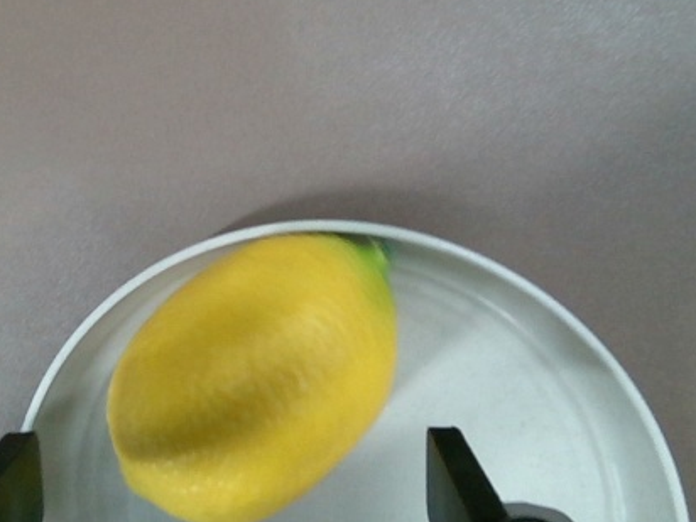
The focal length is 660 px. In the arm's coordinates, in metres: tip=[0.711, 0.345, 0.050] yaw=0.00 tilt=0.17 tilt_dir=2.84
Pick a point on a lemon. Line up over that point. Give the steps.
Lemon: pixel (254, 379)
Going straight down, the gripper lands at: (236, 438)
Error right in the image ≈ 0.008 m
Error up in the image ≈ 0.023 m
Image right, in the arm's axes = (cos(yaw), sin(yaw)) = (cos(0.00), sin(0.00)) = (1.000, 0.000)
Image up, in the arm's axes = (-sin(yaw), cos(yaw)) = (0.000, 1.000)
Move = error right × image right + error up × image up = 0.008 × (1.000, 0.000) + 0.023 × (0.000, 1.000) = (0.008, 0.023) m
Goal = tip + move = (0.711, 0.345) + (0.008, 0.023) = (0.719, 0.368) m
Distance to move = √(0.008² + 0.023²) = 0.024 m
Already lined up (within 0.02 m)? 0.024 ≥ 0.02, so no
